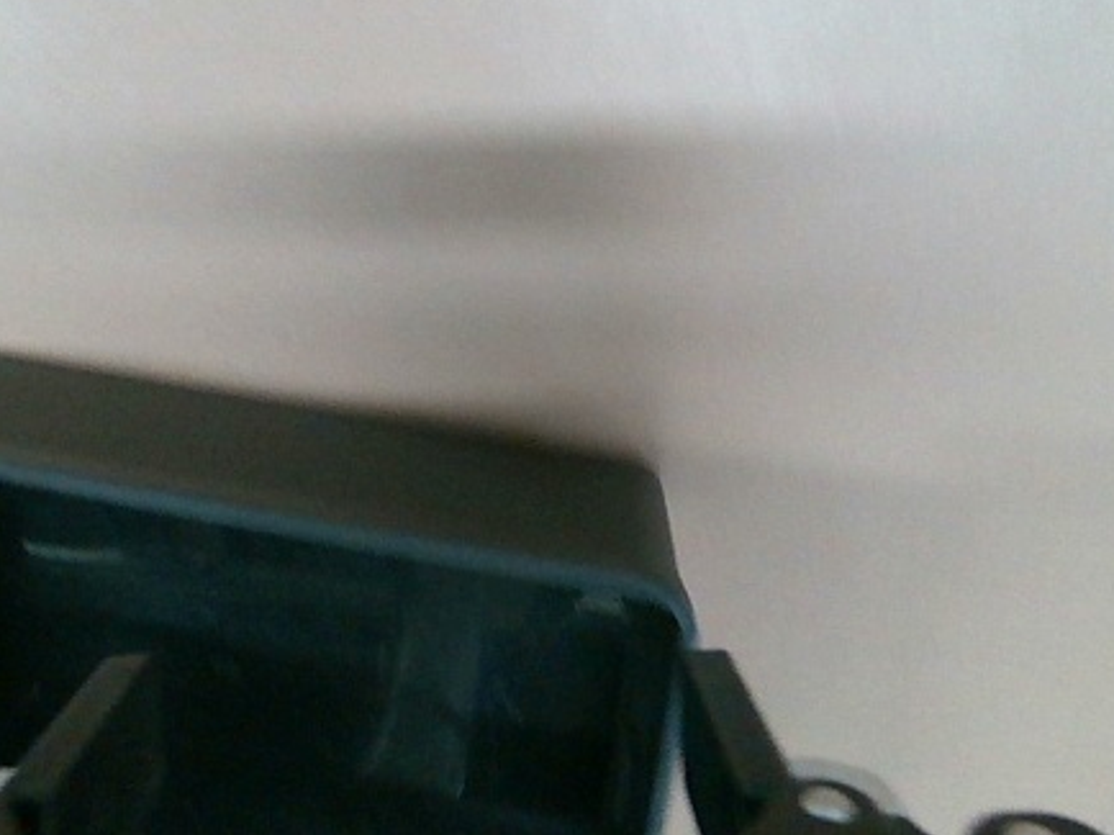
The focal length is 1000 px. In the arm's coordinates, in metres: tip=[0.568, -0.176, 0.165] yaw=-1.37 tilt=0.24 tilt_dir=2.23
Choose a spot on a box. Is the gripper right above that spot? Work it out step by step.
Box: at (414, 630)
Where the gripper would land: (559, 381)
Gap right in the image ~ -0.049 m
Gap up in the image ~ -0.090 m
Image right, in the arm's axes = (cos(yaw), sin(yaw)) = (cos(-1.37), sin(-1.37)) = (0.199, -0.980)
Image up, in the arm's axes = (-sin(yaw), cos(yaw)) = (0.980, 0.199)
Move = gap right * image right + gap up * image up = -0.049 * (0.199, -0.980) + (-0.090) * (0.980, 0.199) = (-0.098, 0.030) m
Target = tip + move = (0.568, -0.176) + (-0.098, 0.030) = (0.470, -0.146) m
Distance to move = sqrt((-0.098)**2 + 0.030**2) = 0.102 m
Lined up (within 0.02 m)? 0.102 >= 0.02, so no
